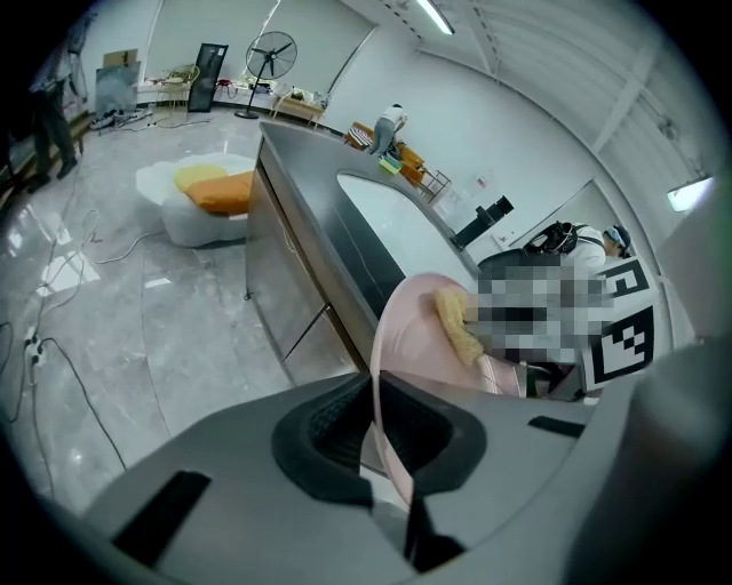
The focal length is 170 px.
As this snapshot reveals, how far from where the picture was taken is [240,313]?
670 millimetres

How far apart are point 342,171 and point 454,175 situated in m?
2.887

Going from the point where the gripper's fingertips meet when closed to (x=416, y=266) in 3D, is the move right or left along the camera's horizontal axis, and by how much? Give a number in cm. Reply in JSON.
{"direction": "right", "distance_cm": 12.5}

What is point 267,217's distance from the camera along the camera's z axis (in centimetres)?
30.3

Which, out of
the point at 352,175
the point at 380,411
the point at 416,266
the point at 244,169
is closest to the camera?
the point at 380,411

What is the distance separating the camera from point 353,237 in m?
0.198

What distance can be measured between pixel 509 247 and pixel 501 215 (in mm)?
2313

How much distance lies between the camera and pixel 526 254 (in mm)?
1015

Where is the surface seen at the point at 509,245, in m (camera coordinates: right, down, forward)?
(1.959, -0.616, 1.969)

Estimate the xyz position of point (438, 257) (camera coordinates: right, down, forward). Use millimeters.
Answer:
(187, -85, 437)

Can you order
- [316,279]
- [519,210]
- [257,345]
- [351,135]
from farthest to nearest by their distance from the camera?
[351,135], [519,210], [257,345], [316,279]

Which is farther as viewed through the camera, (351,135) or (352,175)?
(351,135)

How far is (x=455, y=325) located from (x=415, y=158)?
3257 millimetres

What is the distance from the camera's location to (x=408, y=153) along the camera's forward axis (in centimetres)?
248.2

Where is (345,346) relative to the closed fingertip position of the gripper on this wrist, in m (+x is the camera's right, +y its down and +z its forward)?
(-0.037, 0.022, 0.107)

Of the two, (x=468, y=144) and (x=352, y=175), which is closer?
(x=352, y=175)

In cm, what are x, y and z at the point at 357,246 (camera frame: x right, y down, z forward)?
(-1.3, -4.9, 19.3)

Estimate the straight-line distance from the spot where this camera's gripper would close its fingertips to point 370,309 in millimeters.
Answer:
59

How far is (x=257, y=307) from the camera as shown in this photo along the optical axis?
61.7 cm

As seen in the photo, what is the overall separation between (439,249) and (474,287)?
133 millimetres

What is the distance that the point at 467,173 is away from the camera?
2.126 meters

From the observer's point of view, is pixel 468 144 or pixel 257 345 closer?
pixel 257 345

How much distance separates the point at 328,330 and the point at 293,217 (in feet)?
0.546

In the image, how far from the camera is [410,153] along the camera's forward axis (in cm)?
247.2

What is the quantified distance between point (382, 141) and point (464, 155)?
129.2 cm

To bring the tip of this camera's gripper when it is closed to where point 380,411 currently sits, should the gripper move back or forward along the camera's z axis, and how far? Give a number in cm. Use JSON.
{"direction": "back", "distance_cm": 2.1}

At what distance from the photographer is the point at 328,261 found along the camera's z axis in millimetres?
180
